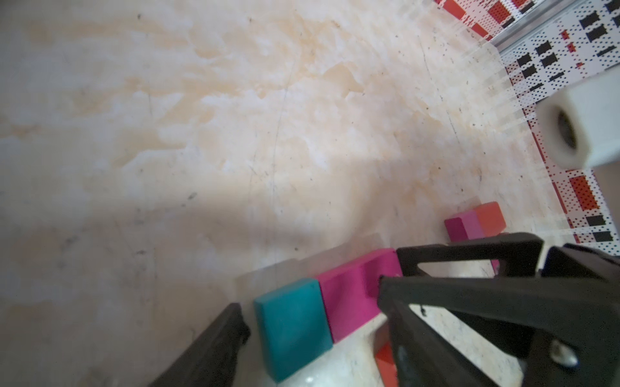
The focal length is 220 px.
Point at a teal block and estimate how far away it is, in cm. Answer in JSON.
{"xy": [291, 319], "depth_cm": 9.7}
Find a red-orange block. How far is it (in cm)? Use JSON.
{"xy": [491, 221], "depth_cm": 22.2}
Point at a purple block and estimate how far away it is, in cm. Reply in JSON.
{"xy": [349, 284], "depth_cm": 11.7}
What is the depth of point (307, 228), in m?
0.129
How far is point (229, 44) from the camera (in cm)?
13.4
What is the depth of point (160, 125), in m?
0.103
